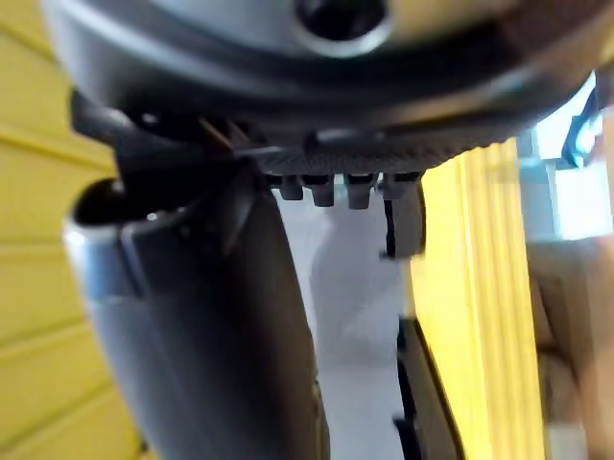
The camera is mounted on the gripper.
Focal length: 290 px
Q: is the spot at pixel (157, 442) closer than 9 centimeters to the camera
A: yes
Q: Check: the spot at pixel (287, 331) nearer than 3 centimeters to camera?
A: no
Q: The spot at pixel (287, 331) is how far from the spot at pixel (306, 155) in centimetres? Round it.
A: They're about 4 centimeters apart.
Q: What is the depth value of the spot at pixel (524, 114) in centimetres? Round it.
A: It's roughly 5 centimeters from the lens.
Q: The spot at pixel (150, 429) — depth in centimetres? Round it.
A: It's 6 centimeters away.
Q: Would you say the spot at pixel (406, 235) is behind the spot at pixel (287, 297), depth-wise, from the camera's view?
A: yes
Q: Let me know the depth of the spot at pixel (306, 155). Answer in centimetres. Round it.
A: The spot at pixel (306, 155) sits about 7 centimeters away.
